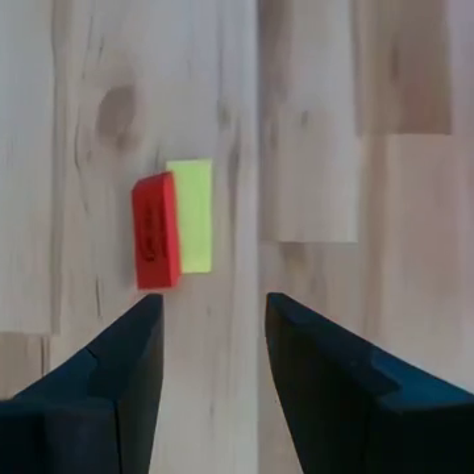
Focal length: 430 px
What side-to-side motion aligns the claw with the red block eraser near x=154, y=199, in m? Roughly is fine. Left 0.02 metres.
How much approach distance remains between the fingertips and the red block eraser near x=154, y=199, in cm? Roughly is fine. About 8 centimetres.
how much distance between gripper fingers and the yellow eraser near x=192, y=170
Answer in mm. About 95 millimetres.
